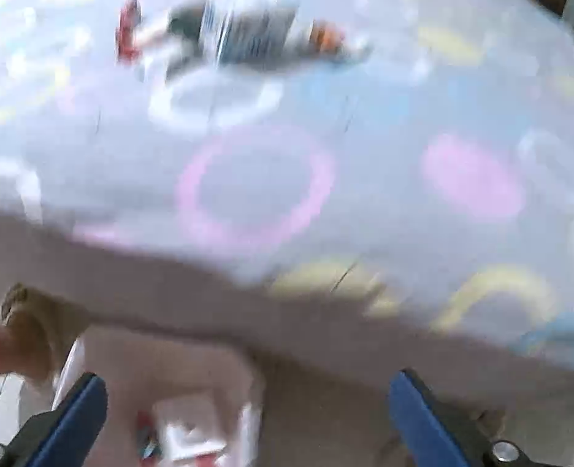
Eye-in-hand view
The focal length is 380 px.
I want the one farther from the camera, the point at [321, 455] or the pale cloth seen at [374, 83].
That would be the point at [321, 455].
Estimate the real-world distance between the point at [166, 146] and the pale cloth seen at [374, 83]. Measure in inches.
Roughly 8.4 inches in a straight line.
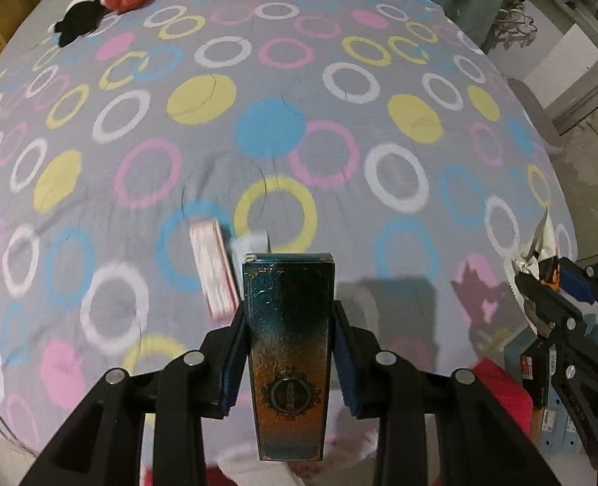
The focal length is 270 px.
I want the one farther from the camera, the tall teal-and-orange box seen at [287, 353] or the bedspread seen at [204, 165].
That would be the bedspread.
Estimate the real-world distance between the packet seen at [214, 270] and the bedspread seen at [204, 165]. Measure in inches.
Roughly 5.6 inches in a straight line.
